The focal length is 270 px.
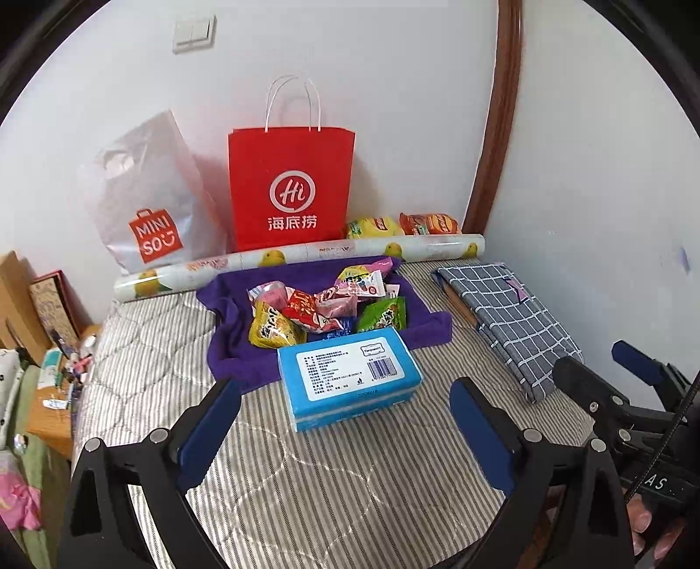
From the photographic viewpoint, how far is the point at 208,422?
0.079 m

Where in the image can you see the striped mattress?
(350, 482)

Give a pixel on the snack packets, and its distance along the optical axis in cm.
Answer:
(326, 307), 40.7 cm

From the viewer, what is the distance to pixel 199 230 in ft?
1.397

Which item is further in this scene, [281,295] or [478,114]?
[478,114]

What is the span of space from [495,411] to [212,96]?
638 mm

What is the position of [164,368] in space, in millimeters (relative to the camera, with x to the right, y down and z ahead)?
(-269, 95, 325)

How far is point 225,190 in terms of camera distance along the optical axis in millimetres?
520

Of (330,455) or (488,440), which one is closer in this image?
(488,440)

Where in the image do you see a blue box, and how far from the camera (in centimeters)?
(350, 377), 29.3 centimeters

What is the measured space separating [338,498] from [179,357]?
296 mm

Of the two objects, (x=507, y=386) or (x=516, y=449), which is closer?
(x=516, y=449)

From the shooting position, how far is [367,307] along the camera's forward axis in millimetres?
423

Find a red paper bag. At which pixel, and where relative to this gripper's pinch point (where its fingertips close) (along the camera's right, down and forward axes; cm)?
[291,188], offset (-9.9, -24.6, 32.4)

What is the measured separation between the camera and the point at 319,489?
0.790 feet

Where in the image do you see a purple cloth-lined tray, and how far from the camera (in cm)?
(228, 346), 35.3 cm

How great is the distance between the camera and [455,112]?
1.811ft

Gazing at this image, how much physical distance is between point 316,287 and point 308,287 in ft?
0.048

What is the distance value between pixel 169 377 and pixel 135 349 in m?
0.099

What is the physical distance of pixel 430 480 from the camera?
25.5 cm

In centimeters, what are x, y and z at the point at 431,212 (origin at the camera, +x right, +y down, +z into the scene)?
(25.6, -27.7, 74.7)

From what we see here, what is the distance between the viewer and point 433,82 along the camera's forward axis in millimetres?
483

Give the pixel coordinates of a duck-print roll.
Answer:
[302,258]
